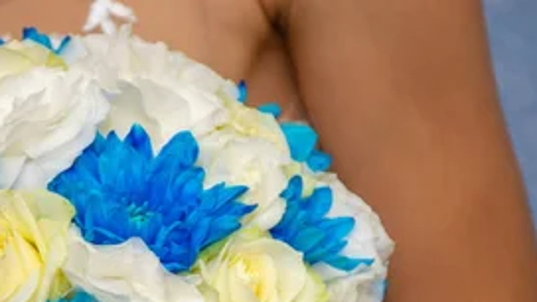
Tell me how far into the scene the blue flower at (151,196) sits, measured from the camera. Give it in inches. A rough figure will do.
About 29 inches.
